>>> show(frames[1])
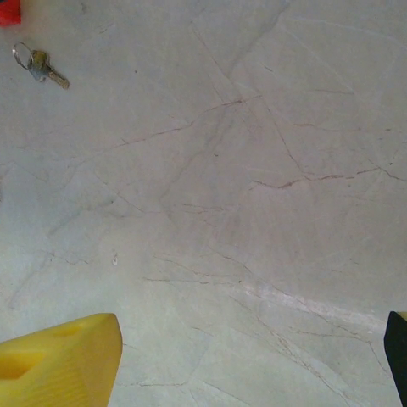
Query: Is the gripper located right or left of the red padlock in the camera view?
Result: right
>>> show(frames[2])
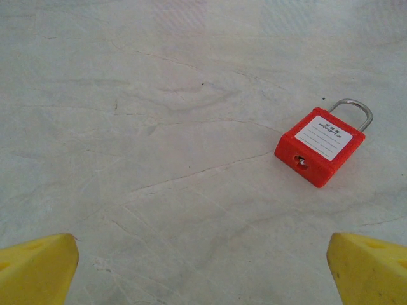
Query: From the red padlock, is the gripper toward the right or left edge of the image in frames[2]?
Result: left
